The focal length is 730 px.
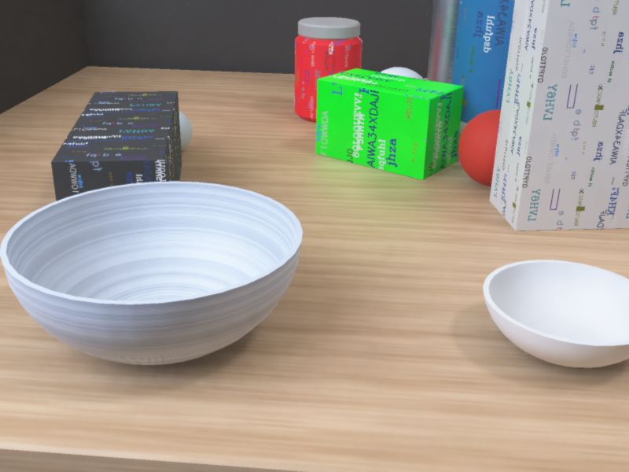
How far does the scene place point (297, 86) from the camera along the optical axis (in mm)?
820

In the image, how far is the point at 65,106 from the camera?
866 mm

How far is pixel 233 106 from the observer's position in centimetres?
88.2

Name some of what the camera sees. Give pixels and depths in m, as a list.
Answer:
- box (388, 122): 0.659 m
- bowl (561, 311): 0.438 m
- jar (322, 57): 0.787 m

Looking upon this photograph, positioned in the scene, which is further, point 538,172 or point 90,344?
point 538,172

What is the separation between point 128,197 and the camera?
1.517 ft

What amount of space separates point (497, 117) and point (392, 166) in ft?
0.344

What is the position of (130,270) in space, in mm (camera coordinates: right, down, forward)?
(-115, 21, 458)

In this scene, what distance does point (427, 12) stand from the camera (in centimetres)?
101.5

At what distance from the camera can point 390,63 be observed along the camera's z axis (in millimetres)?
1048

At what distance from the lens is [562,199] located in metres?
0.551

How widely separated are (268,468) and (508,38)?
462 mm

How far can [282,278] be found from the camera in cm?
37.0

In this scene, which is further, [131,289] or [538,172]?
[538,172]

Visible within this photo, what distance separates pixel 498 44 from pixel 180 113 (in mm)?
298

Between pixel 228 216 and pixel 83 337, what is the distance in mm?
146

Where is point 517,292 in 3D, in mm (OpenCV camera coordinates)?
(121, 34, 439)

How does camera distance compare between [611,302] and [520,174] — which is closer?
[611,302]
